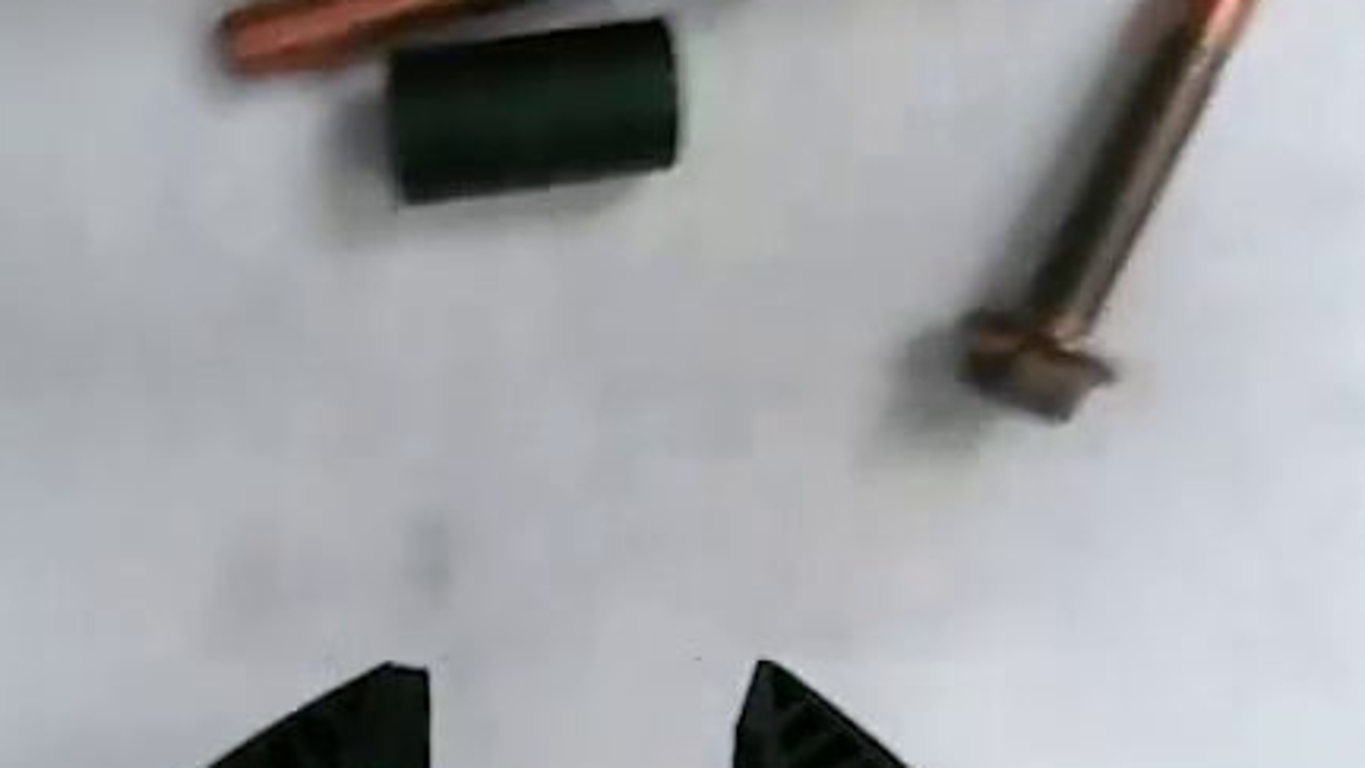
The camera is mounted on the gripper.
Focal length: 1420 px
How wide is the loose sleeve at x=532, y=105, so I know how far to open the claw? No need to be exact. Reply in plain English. About 2 cm.
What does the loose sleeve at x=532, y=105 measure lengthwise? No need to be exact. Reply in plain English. Around 4 cm, longest side.
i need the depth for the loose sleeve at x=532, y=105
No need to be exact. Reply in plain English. About 17 cm from the camera.
